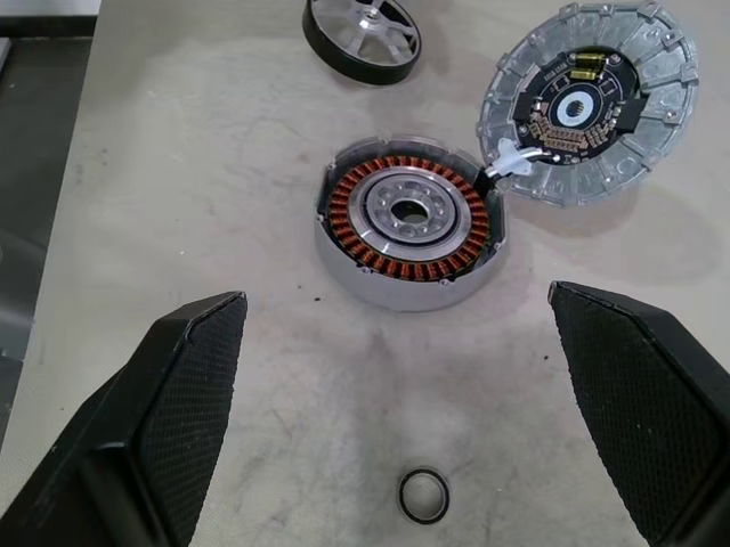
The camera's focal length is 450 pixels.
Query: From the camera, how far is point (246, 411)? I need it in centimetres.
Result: 18.1 centimetres.
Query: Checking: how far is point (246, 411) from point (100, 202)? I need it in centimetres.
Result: 14.1 centimetres.
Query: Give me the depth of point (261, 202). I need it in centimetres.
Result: 24.1 centimetres.
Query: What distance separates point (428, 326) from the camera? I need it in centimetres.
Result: 20.4 centimetres.
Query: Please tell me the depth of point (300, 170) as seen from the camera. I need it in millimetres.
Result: 255 millimetres.
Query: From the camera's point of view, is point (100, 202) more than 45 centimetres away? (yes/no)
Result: No.
